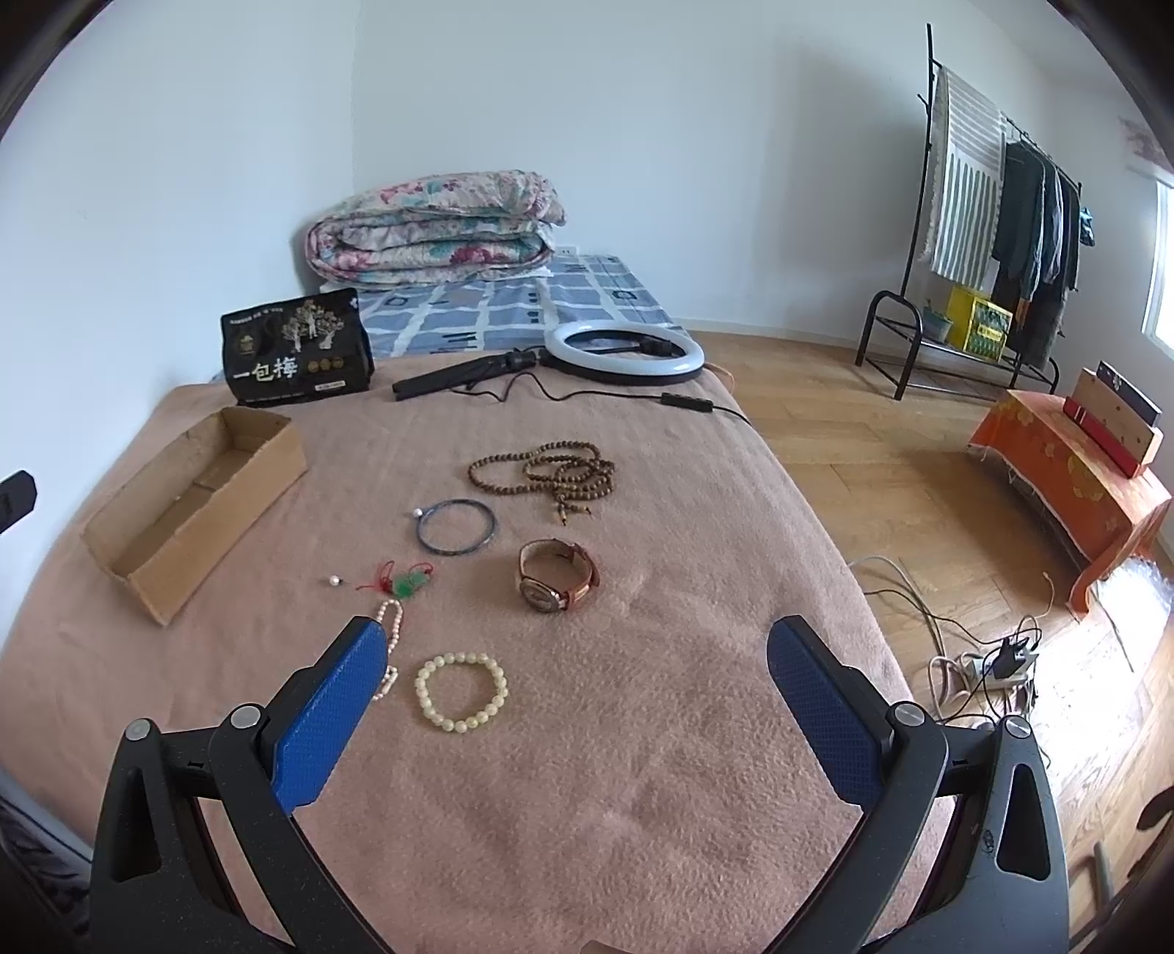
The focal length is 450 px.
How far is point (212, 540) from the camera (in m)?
0.31
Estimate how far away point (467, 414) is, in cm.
53.9
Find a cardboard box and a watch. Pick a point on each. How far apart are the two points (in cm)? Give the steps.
Cardboard box: pixel (230, 452), depth ≈ 45.8 cm
Watch: pixel (536, 591), depth ≈ 31.6 cm
Gap in the image plane ≈ 43.6 cm
Depth gap = 45.8 - 31.6 = 14.2 cm
Straight-line distance = √(gap in the image plane² + depth gap²) = √(43.6² + 14.2²) = 45.9 cm
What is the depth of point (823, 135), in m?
1.24
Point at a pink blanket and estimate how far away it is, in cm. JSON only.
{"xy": [646, 800], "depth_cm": 21.4}
